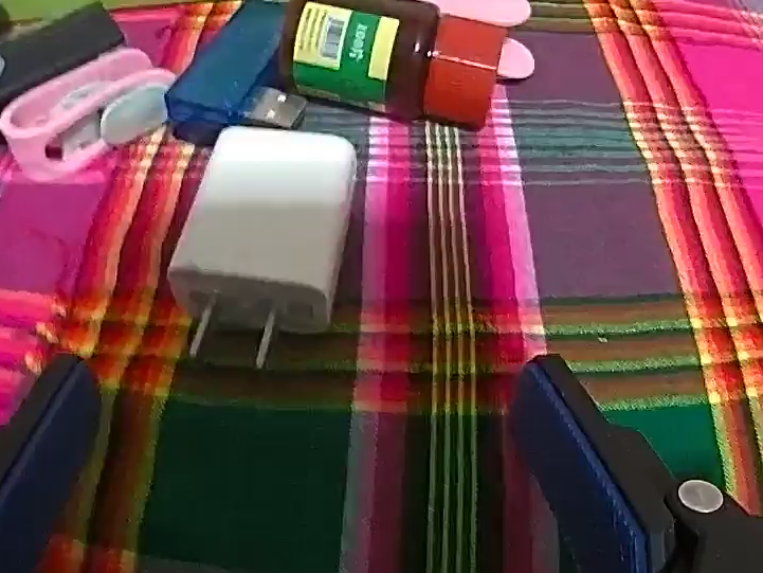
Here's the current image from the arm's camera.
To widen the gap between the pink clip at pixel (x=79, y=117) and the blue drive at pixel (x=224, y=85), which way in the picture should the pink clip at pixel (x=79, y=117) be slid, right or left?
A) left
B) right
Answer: A
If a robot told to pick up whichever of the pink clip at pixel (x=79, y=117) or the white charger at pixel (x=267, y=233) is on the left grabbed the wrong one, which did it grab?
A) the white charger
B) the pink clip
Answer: A
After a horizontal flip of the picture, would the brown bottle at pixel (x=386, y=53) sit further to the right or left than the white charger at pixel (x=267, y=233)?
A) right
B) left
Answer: B
